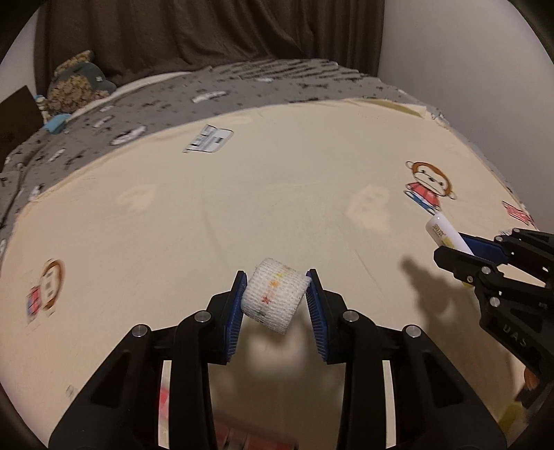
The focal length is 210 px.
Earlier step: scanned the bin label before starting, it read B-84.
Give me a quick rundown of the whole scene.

A black two-finger gripper is working over a bed with a cream sheet that has cartoon monkey prints on it. A second black gripper comes in from the right. Grey patterned bedding and a dark curtain are at the back.

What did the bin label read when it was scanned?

The bin label read B-84.

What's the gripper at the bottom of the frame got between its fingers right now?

a whitish rolled-up item with small specks

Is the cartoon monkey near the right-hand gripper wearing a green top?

No, the monkey's top is red.

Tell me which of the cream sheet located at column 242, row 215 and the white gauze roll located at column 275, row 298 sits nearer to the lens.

The white gauze roll

